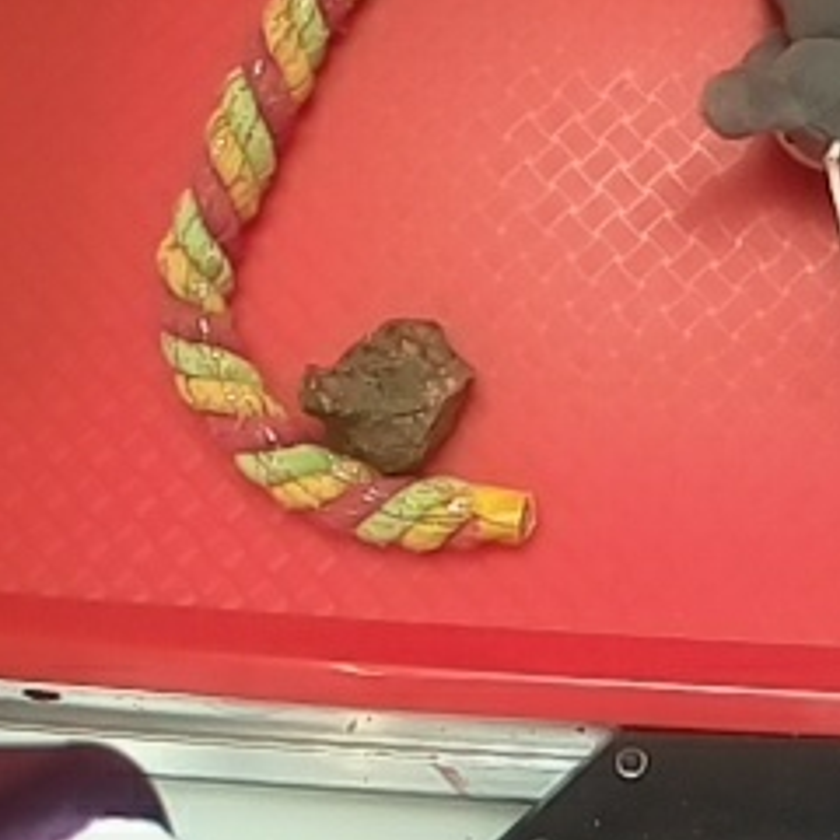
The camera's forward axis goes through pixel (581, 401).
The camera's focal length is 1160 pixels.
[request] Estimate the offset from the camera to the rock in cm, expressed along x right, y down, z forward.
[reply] [-4.4, -0.2, 26.3]
